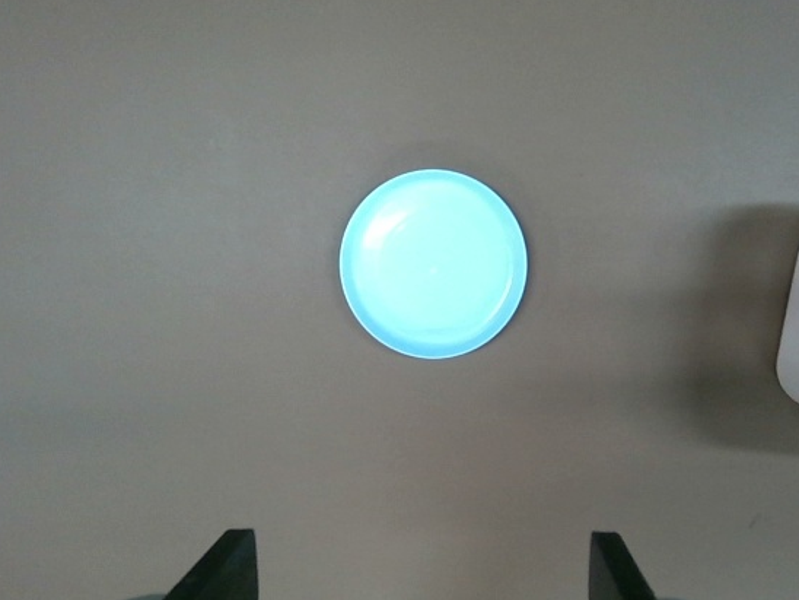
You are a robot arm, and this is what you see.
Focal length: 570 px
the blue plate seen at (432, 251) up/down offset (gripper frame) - 124 millimeters up
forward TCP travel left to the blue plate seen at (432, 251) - 414 millimeters
